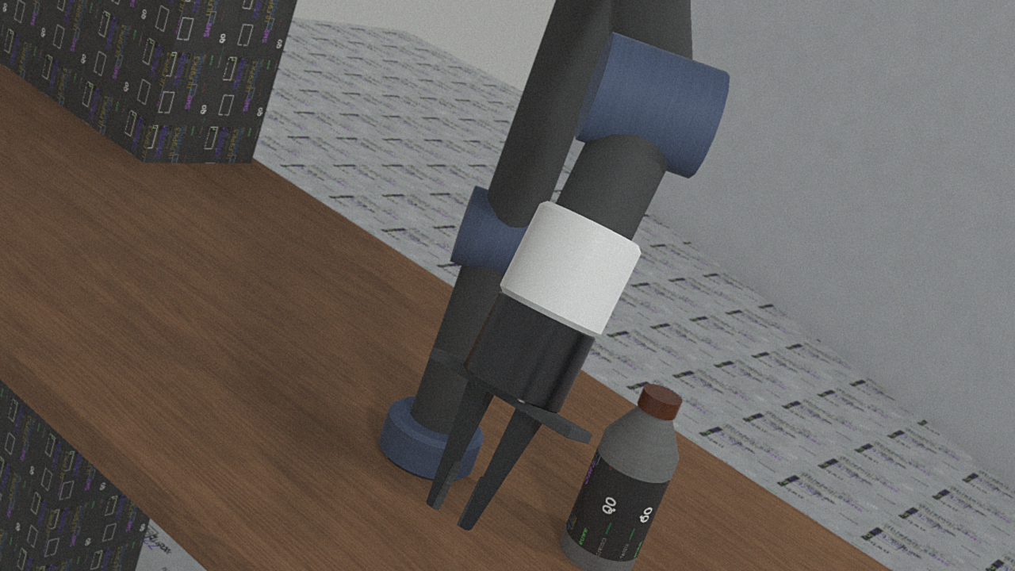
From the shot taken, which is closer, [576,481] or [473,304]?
[473,304]

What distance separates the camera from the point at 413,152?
4.801m

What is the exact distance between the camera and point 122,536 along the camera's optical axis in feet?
5.659

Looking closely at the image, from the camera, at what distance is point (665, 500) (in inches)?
44.40

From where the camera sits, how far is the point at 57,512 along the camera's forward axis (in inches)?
63.54

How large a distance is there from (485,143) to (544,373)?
182.30 inches

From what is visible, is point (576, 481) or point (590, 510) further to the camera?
point (576, 481)

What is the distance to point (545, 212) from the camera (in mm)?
693

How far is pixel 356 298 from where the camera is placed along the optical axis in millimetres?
1308

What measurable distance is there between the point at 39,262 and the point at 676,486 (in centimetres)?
58.6

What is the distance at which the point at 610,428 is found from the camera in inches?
38.12

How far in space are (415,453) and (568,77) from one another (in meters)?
0.309

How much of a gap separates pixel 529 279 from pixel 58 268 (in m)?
0.609

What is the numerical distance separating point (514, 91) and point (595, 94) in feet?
18.972

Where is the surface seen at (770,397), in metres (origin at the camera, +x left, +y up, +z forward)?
(-0.736, -0.314, 3.714)

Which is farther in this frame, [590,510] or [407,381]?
[407,381]

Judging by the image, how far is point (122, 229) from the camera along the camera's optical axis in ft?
4.167

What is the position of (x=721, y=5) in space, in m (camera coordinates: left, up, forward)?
(-0.795, 1.040, 4.935)

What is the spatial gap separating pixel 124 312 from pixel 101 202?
24.2cm

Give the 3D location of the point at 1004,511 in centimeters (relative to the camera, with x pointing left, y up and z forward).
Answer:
(-131.7, -60.0, 351.5)

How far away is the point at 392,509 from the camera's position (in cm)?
96.6
